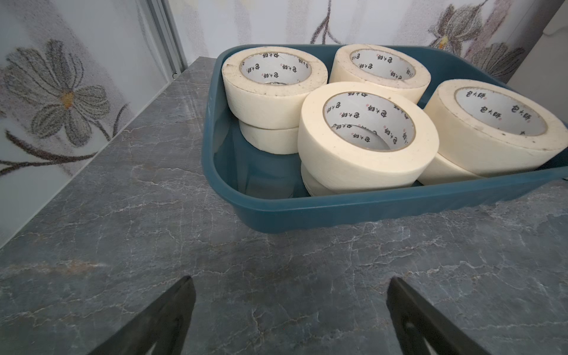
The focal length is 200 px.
Question: The distance from the gripper fingertips to the art tape roll near x=271, y=77 is what?
Options: 8.7 cm | 5.4 cm | 14.0 cm | 22.5 cm
Answer: 22.5 cm

Question: Along the gripper's pointing direction, how far is the fingertip plane from the dark teal storage box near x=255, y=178?
Options: 3.4 cm | 13.7 cm | 6.9 cm
Answer: 13.7 cm

Question: To get my fingers lined up with the dark teal storage box, which way and how far do I move sideways?
Options: 3.8 cm to the right | 3.8 cm to the left
Answer: 3.8 cm to the left

